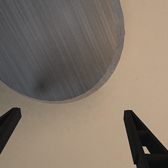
Prompt: How far back from the lens is the can seen at <50, 42>?
Options: 48 millimetres | 105 millimetres
Response: 105 millimetres

Prompt: how far away is the spot at <121, 64> from the camera in this shot
Options: 289 millimetres | 138 millimetres | 66 millimetres
Response: 138 millimetres

Prompt: Which is nearest the camera out of the spot at <69, 165> and the spot at <165, 43>?
Options: the spot at <69, 165> | the spot at <165, 43>
Response: the spot at <165, 43>

Prompt: In terms of depth, which comes first from the camera: the spot at <126, 76> or the spot at <113, 153>?
Options: the spot at <126, 76> | the spot at <113, 153>
Response: the spot at <126, 76>

Prompt: Estimate the distance between the camera and the spot at <86, 149>.
Options: 331 millimetres | 174 millimetres | 630 millimetres
Response: 174 millimetres

Prompt: Tell me the distance from the viewpoint to the spot at <131, 79>.
Options: 70 millimetres | 141 millimetres
Response: 141 millimetres

Prompt: Measure how far the can seen at <50, 42> and the spot at <86, 149> are from each other.
Options: 106 millimetres | 220 millimetres
Response: 106 millimetres

